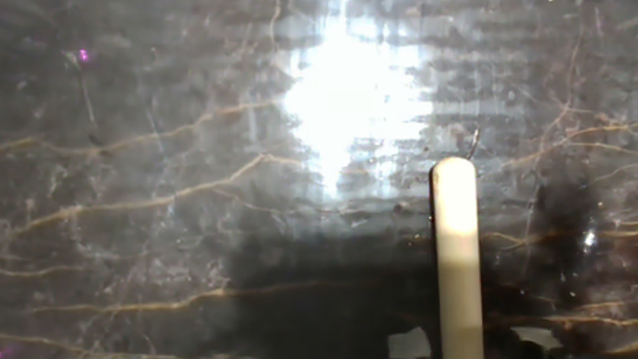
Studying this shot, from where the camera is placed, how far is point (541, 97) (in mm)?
227

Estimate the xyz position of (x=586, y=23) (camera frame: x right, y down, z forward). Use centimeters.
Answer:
(9.9, -5.8, 22.7)

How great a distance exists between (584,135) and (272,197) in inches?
4.66

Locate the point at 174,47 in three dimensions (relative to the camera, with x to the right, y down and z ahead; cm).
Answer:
(-5.1, -4.7, 22.6)

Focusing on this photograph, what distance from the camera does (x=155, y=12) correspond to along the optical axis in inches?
8.90

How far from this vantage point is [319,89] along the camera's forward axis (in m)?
0.227

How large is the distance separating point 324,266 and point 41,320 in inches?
4.02

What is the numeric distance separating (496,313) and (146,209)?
0.134m

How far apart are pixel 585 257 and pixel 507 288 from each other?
0.032 meters

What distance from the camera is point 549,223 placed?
227 millimetres

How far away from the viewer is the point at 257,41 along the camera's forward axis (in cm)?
22.6

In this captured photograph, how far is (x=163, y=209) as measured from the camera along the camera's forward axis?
22.7 centimetres

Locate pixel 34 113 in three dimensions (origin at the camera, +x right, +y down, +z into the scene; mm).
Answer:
(-99, -23, 226)

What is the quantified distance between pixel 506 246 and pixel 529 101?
5.5cm

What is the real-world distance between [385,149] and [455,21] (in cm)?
5.3

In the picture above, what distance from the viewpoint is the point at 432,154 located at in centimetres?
22.7

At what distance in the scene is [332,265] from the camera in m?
0.227

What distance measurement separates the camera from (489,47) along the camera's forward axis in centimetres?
22.7
